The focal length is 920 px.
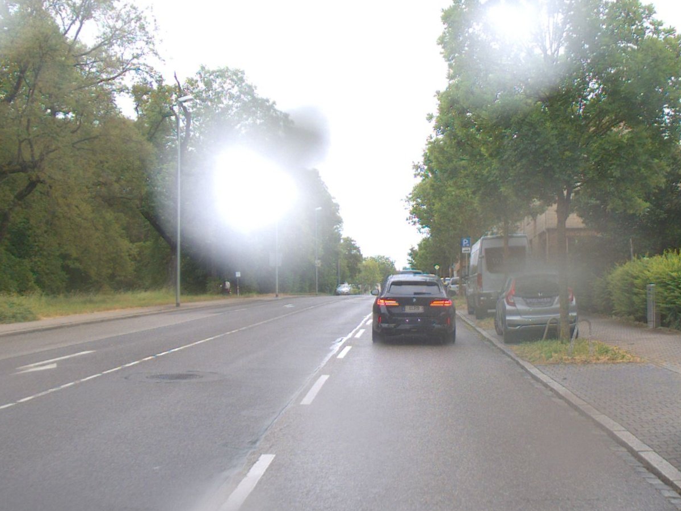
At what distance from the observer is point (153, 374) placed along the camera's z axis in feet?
44.7

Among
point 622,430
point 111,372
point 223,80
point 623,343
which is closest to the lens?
point 622,430

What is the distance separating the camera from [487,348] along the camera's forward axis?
18834 millimetres

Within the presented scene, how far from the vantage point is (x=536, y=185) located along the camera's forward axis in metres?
17.7

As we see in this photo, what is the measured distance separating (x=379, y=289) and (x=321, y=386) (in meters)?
10.3

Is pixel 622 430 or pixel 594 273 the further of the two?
pixel 594 273

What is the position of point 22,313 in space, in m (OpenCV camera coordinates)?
(-10.61, 1.87, 31.85)

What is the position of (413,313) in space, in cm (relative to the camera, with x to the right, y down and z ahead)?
(156, 119, 1952)

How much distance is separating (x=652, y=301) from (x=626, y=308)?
2.45 m

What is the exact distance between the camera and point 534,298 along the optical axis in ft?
64.9

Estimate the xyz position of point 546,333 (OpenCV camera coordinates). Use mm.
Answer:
(4378, 1583, 19185)

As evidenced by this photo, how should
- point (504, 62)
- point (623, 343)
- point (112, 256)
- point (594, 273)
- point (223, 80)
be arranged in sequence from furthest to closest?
1. point (223, 80)
2. point (112, 256)
3. point (594, 273)
4. point (504, 62)
5. point (623, 343)

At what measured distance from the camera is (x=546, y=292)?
19.8 metres

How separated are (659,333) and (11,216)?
39230 millimetres

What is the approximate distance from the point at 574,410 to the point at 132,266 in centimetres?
3993

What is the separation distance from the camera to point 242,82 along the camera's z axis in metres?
81.1

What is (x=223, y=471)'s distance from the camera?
7180 millimetres

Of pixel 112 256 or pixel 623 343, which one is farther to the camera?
pixel 112 256

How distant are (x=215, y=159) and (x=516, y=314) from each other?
46432 millimetres

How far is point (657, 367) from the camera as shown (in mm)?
13703

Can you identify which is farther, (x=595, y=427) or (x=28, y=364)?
(x=28, y=364)

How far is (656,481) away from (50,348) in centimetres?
1610

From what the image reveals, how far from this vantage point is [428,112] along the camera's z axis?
94.0ft
